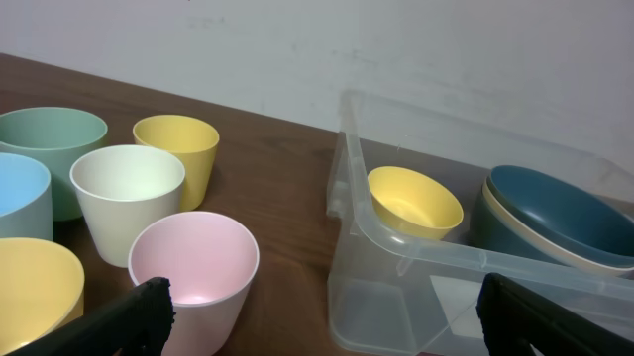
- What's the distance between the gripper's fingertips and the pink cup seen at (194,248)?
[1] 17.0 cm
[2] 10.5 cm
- 1
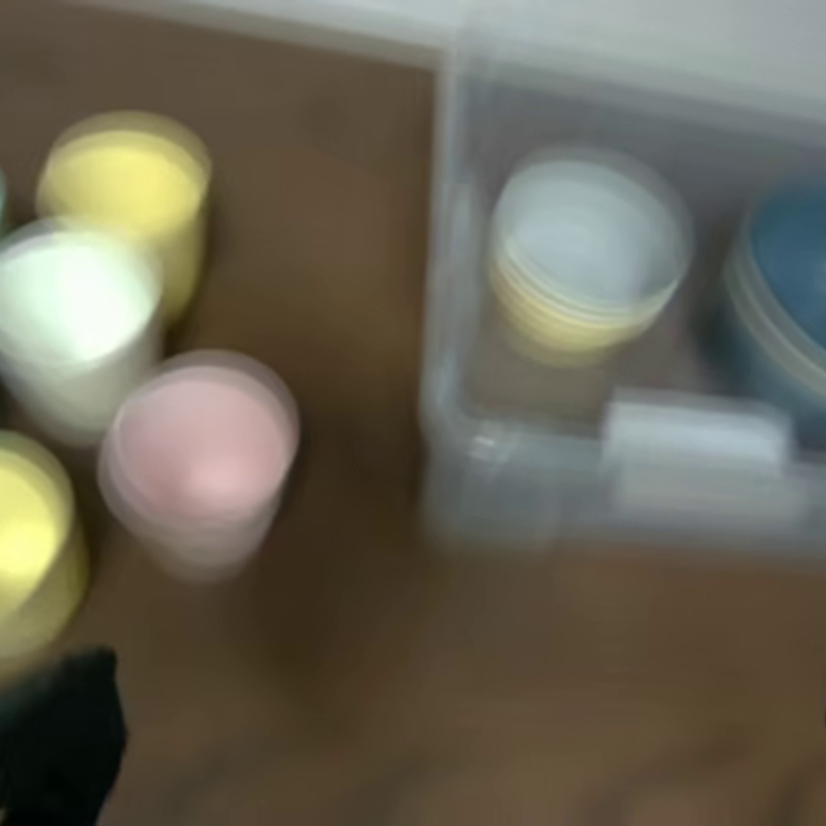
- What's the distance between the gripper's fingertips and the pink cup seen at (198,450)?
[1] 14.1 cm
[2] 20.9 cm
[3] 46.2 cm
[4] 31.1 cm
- 4
